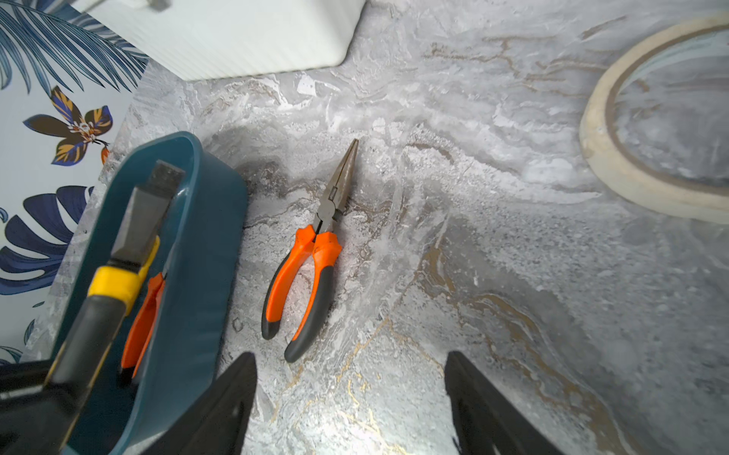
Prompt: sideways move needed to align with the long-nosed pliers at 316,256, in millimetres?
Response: left 28 mm

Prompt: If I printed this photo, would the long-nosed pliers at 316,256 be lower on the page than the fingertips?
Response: no

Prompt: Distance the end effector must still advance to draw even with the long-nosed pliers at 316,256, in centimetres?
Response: 9.3 cm

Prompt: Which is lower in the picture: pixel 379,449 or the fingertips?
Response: pixel 379,449

